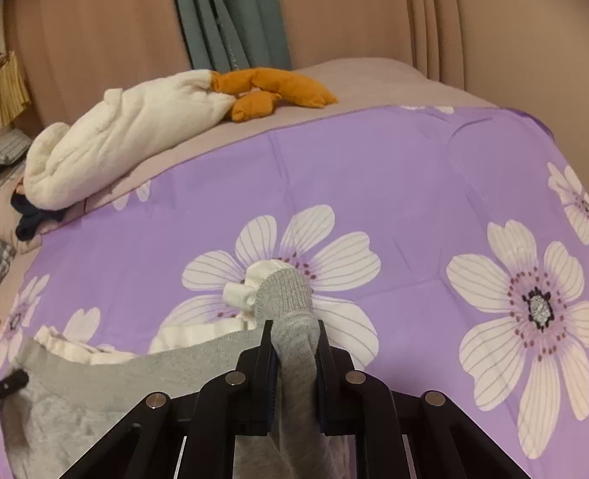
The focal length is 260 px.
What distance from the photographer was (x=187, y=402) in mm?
65

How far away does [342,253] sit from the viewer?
0.908 feet

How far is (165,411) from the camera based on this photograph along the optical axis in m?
0.057

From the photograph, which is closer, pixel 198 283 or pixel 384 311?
pixel 384 311

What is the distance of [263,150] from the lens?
1.295 feet

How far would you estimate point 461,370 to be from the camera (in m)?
0.158

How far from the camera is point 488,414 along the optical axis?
12.4 centimetres

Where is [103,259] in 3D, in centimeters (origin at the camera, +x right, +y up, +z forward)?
(-32.5, -2.7, 36.1)

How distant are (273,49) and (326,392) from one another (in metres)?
1.215

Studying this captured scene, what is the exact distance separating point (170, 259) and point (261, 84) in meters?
0.444

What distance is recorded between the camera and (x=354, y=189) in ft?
1.126

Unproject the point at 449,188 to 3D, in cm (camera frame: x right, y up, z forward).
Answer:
(21.2, 7.3, 31.1)

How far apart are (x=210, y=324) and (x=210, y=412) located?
0.192 meters

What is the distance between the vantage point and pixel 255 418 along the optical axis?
0.199ft

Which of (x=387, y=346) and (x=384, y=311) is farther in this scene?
(x=384, y=311)

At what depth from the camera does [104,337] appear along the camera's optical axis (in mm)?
245

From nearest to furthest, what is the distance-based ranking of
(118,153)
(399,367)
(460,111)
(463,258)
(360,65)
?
(399,367)
(463,258)
(460,111)
(118,153)
(360,65)

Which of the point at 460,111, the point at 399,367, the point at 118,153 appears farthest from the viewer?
the point at 118,153

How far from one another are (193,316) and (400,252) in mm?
228

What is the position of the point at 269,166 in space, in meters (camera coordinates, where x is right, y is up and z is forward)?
(-0.038, 0.111, 0.389)

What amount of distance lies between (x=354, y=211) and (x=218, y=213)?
0.629ft

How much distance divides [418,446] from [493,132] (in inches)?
20.04

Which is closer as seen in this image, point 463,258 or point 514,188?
point 463,258
